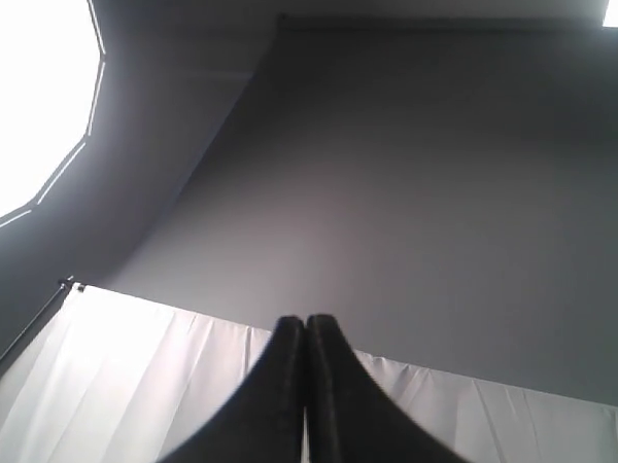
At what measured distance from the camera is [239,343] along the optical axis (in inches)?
47.27

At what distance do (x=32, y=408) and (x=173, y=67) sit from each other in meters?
1.70

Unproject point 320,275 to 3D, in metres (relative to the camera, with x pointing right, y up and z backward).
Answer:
(0.031, -0.115, -1.332)

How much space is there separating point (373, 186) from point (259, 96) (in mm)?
812

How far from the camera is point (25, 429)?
3.824ft

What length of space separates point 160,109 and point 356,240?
1.23 meters

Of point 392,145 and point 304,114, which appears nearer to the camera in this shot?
point 392,145

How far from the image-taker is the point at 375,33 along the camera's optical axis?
2.28m

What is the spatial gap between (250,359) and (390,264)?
42.4cm

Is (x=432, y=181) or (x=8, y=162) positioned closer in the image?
(x=8, y=162)

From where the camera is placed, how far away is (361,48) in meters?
2.20

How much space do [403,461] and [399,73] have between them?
6.754ft

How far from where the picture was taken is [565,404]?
3.113 feet

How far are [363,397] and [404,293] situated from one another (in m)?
1.18

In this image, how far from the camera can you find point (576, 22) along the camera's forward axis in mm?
1977

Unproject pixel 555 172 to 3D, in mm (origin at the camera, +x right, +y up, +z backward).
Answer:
(685, 165, -1421)

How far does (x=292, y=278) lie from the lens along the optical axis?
1.35m

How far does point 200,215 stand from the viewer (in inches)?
64.34

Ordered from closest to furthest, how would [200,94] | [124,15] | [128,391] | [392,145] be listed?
[128,391], [392,145], [200,94], [124,15]

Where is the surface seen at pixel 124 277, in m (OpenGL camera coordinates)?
(-0.547, -0.135, -1.509)

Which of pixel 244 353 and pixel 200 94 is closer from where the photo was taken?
pixel 244 353

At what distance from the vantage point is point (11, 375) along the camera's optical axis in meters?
1.29

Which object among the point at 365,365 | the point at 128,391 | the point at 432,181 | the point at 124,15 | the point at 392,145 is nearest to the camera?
the point at 365,365
